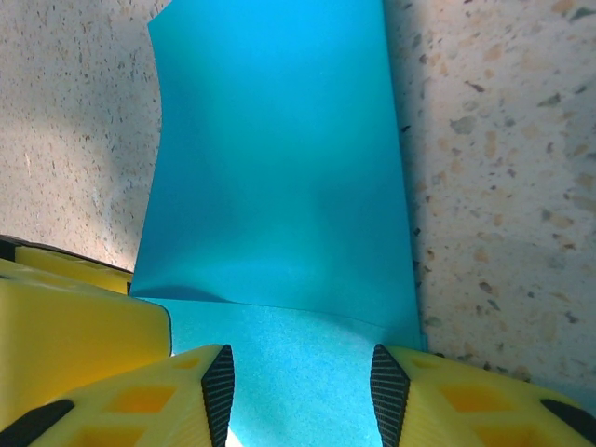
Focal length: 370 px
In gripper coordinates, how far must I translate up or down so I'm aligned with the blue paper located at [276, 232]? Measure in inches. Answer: The TCP, moving up or down in the tool frame to center on the blue paper located at [276, 232], needs to go 0.9 inches up.
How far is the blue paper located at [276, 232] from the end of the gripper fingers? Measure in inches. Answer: The blue paper located at [276, 232] is 1.5 inches away.
